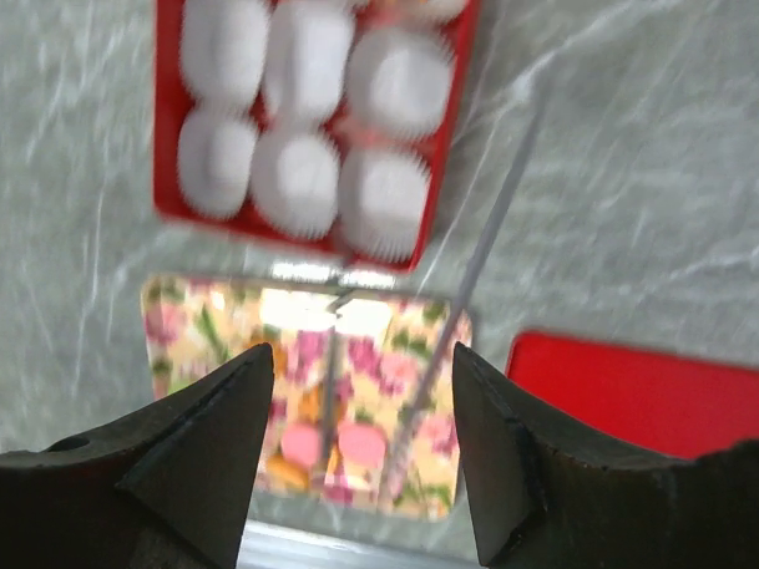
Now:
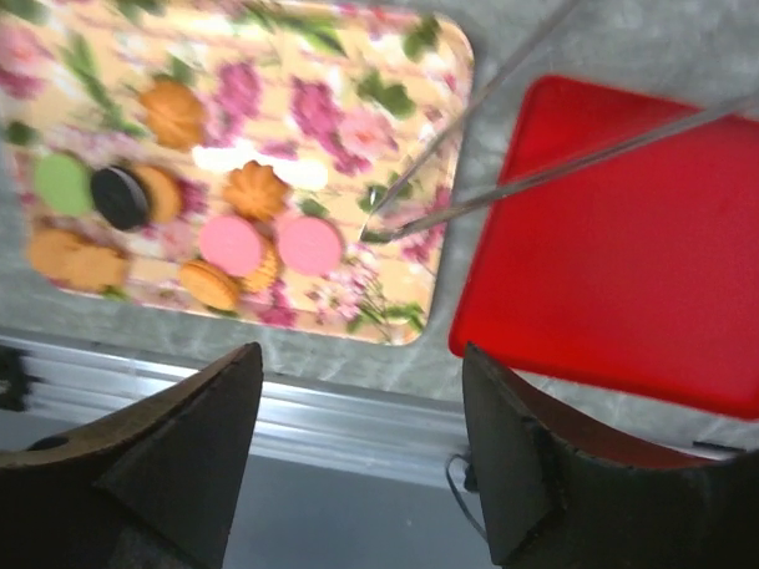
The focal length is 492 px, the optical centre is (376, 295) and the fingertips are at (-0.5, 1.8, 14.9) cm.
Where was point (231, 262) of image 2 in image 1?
[304, 457]
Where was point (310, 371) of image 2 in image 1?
[365, 534]
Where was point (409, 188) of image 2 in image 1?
[433, 404]
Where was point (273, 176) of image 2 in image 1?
[334, 396]
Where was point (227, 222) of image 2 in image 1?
[301, 430]
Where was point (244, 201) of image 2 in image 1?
[314, 415]
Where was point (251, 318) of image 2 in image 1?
[318, 493]
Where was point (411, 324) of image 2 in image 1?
[443, 501]
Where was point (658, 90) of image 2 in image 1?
[612, 338]
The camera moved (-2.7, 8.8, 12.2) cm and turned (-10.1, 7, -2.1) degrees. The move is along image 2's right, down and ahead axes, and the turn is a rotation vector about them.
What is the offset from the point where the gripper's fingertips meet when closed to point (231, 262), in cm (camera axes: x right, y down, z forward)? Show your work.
In image 1: (304, 457)
Lens distortion: small
With the camera's turn undone = (304, 457) rotated by (10.1, -7, 2.1) degrees = (241, 364)
Shift in y = 364 - 262 = 102 px
Pixels from centre = 364 - 295 = 69 px
Depth = (focal length * move down - pixels from centre * move ahead) / shift = (492 * 8.8 - 69 * 12.2) / 102 = (4329.6 - 841.8) / 102 = 3487.8 / 102 = 34.2 cm
Right of the camera ~ -10.2 cm
Down from the camera ~ -2.4 cm
From the fingertips = (right, down, depth) - fingertips = (-10.2, -2.4, 34.2) - (-0.5, 1.8, 14.9) = (-9.7, -4.2, 19.3) cm
Would closing now pinch that exact spot? no
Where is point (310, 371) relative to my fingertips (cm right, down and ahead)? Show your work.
In image 1: (365, 534)
Lens distortion: small
With the camera's turn undone = (365, 534) rotated by (10.1, -7, 2.1) degrees = (300, 435)
Shift in y = 435 - 371 = 64 px
Pixels from centre = 435 - 295 = 140 px
Depth = (focal length * move down - pixels from centre * move ahead) / shift = (492 * 8.8 - 140 * 12.2) / 64 = (4329.6 - 1708) / 64 = 2621.6 / 64 = 41.0 cm
Right of the camera = (x - centre x) * depth / focal length = (310 - 376) * 41.0 / 492 = -5.5 cm
Down from the camera = (y - centre y) * depth / focal length = (371 - 295) * 41.0 / 492 = 6.3 cm
From the fingertips = (right, down, depth) - fingertips = (-5.5, 6.3, 41.0) - (-0.5, 1.8, 14.9) = (-5.0, 4.5, 26.1) cm
Would closing now pinch that exact spot? no
